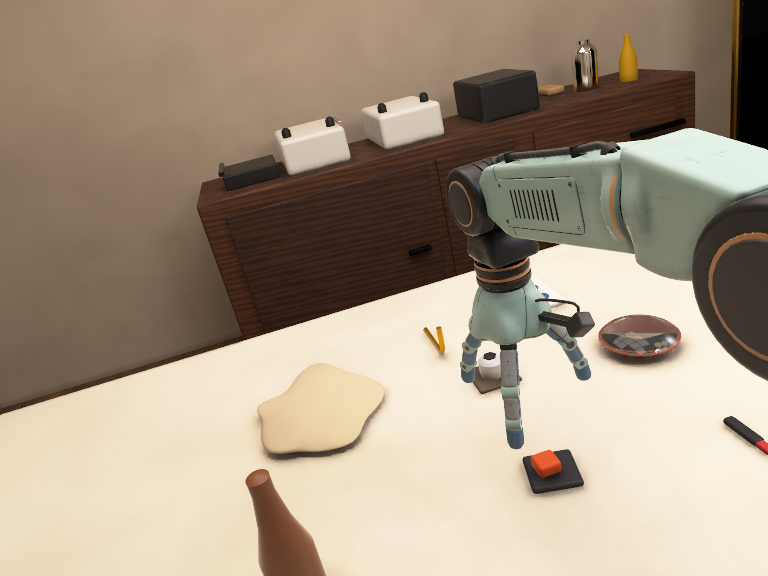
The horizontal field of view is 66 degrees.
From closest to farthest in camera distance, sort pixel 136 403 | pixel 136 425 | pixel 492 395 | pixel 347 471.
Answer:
pixel 347 471 < pixel 492 395 < pixel 136 425 < pixel 136 403

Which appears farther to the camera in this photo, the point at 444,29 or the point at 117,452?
the point at 444,29

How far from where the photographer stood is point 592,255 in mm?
1308

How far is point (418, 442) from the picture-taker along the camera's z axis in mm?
869

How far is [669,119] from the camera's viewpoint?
8.414 feet

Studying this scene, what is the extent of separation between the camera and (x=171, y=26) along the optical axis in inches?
100.37

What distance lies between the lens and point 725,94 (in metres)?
3.287

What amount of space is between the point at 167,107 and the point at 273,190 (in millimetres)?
783

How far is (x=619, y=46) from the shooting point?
304.6cm

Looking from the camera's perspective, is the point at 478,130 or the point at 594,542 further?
the point at 478,130

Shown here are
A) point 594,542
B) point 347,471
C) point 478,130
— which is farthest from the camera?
point 478,130

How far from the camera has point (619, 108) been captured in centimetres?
250.7

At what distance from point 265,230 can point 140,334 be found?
1119 mm

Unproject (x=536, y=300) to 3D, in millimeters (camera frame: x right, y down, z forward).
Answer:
(163, 13, 636)

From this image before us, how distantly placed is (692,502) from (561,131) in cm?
204.1

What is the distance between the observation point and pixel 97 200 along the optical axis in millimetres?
2729

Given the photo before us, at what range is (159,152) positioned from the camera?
2.718m

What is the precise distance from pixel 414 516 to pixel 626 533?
246mm

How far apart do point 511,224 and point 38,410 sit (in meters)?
1.104

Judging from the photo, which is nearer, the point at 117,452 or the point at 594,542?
the point at 594,542

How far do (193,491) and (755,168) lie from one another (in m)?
0.821

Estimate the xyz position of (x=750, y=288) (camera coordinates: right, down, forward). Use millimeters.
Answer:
(182, 0, 295)

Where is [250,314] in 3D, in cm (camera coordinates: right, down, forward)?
(-55.1, 10.9, 245.3)
